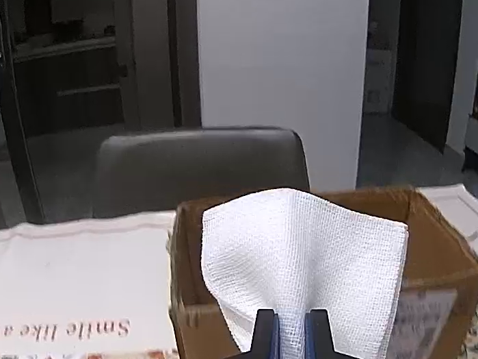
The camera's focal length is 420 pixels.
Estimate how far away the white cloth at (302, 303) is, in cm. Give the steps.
Real size ~ 6.8 cm
Edges: (206, 285), (393, 321)
Apparent size = sqrt((393 - 206)**2 + (321 - 285)**2) = 190 px
Depth = focal length * real size / apparent size = 420 * 6.8 / 190 = 15.0 cm
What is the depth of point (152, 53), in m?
1.38
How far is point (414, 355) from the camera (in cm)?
31.7
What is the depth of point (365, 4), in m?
1.31
